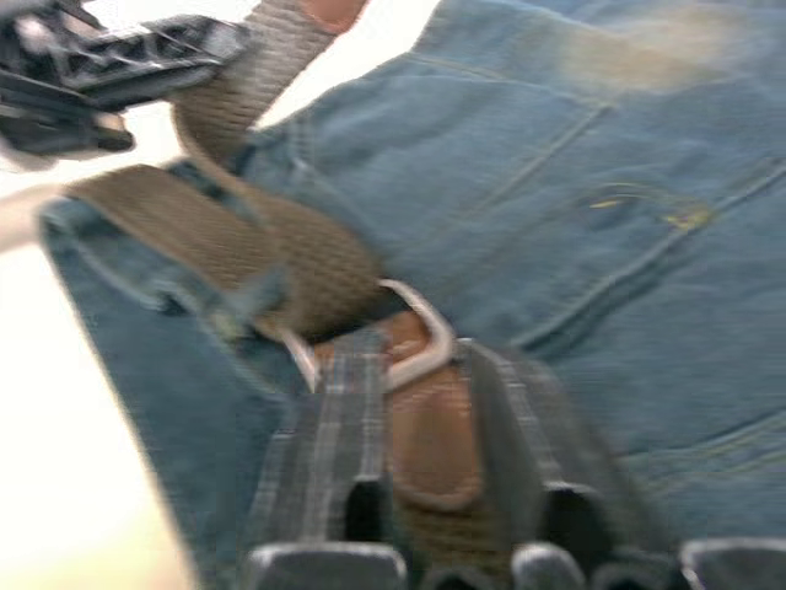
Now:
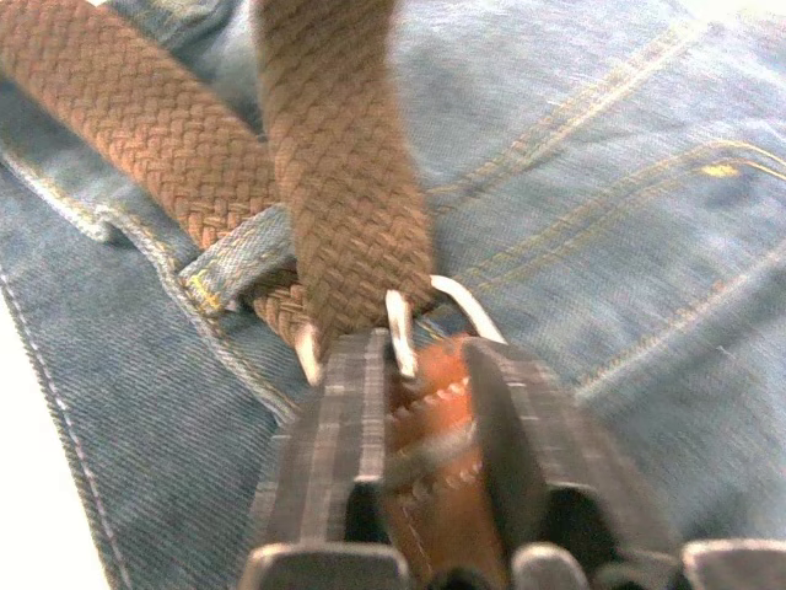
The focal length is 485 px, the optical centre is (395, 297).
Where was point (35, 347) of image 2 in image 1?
[114, 379]
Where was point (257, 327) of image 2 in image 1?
[258, 344]
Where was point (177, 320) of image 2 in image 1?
[206, 348]
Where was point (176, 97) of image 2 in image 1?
[209, 213]
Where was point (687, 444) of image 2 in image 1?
[580, 390]
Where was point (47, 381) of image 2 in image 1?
[120, 398]
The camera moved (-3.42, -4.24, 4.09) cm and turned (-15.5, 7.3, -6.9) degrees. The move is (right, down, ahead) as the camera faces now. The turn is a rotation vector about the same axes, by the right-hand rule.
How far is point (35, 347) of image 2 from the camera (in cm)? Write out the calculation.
Same point in image 1: (114, 379)
Lens distortion: small
With the camera's turn undone = (114, 379) rotated by (15.5, -7.3, 6.9) degrees = (24, 207)
Parallax in y = 207 - 347 = -140 px
Pixels from centre = 207 - 297 = -90 px
Depth = (focal length × move down - pixels from centre × move ahead) / parallax = (485 × (-4.24) - (-90) × 4.09) / (-140) = (-2056.4 - (-368.1)) / (-140) = -1688.3 / (-140) = 12.1 cm
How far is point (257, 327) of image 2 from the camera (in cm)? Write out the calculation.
Same point in image 1: (258, 344)
Lens distortion: small
With the camera's turn undone = (258, 344) rotated by (15.5, -7.3, 6.9) degrees = (189, 189)
Parallax in y = 189 - 327 = -138 px
Pixels from centre = 189 - 297 = -108 px
Depth = (focal length × move down - pixels from centre × move ahead) / parallax = (485 × (-4.24) - (-108) × 4.09) / (-138) = (-2056.4 - (-441.72)) / (-138) = -1614.68 / (-138) = 11.7 cm
